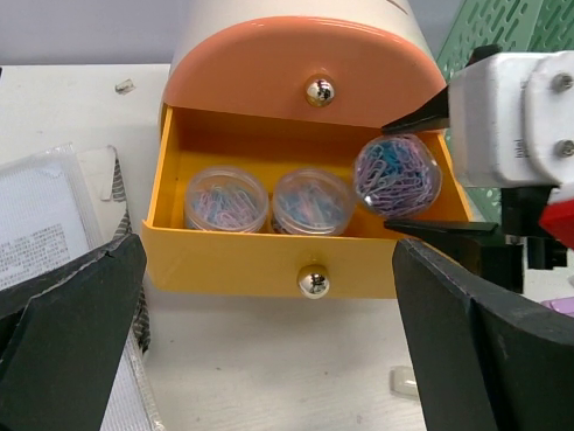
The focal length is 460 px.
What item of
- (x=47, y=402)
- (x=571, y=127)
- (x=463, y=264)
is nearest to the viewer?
(x=47, y=402)

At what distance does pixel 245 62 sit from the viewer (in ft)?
0.996

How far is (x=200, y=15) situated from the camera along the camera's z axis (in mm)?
328

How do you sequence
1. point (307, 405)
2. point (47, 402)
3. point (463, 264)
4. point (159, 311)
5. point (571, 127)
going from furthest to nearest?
point (159, 311) → point (307, 405) → point (463, 264) → point (571, 127) → point (47, 402)

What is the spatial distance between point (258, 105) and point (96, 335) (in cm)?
24.2

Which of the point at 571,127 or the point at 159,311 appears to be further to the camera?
the point at 159,311

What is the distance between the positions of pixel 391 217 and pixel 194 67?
0.167m

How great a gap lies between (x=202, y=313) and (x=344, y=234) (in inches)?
6.44

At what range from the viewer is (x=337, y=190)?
345 mm

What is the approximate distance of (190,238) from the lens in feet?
0.927

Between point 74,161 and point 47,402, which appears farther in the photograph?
point 74,161

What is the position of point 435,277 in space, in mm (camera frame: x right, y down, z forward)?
(35, 15, 109)

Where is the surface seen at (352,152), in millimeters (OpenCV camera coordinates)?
(62, -60, 433)

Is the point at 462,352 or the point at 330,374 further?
the point at 330,374

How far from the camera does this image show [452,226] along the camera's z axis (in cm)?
25.6

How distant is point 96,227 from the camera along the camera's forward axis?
0.441 metres

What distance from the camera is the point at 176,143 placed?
14.70 inches

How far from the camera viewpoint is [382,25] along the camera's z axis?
30.1 centimetres

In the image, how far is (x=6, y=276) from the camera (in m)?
0.405

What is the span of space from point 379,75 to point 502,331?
0.261m

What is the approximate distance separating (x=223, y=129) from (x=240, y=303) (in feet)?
0.538

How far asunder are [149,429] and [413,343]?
27.3cm

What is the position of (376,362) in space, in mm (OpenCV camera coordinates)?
(81, 134, 423)
